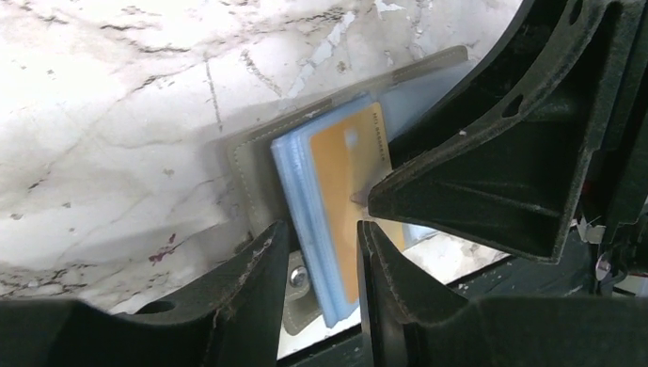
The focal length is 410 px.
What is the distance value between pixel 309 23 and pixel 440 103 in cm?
7.1

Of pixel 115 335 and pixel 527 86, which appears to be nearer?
pixel 115 335

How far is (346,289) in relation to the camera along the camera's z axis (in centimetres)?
19.0

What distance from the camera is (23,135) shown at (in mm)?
140

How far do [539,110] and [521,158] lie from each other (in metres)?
0.025

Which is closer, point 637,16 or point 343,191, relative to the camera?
point 637,16

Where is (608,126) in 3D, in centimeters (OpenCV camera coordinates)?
(8.8, -1.8, 12.1)

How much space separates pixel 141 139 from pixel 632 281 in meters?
0.515

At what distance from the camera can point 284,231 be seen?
13.1 cm

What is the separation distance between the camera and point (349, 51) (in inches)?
7.82

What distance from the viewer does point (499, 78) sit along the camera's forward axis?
176mm

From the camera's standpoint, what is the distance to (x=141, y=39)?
0.151 meters

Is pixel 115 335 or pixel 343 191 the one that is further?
pixel 343 191

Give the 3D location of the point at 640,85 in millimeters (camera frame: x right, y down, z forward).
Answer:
(97, -30, 119)

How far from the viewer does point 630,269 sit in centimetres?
42.2

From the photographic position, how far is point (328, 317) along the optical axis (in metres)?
0.188

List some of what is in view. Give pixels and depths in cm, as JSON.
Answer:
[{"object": "gold-tan credit card", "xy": [348, 197], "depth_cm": 18.3}]
